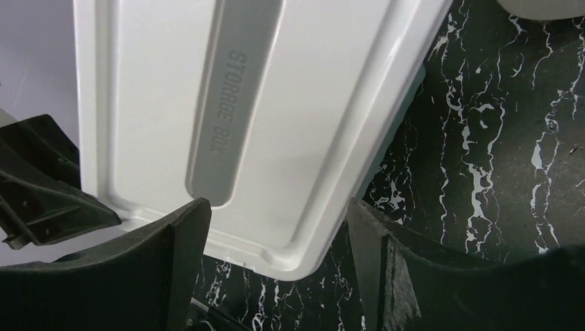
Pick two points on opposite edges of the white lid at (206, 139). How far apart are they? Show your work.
True size ~ 21.8 cm
Opposite edges: (80, 139), (381, 139)
Apparent size = 381 - 80 = 301 px
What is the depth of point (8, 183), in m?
0.230
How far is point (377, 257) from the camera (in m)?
0.099
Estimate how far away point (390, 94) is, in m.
0.179
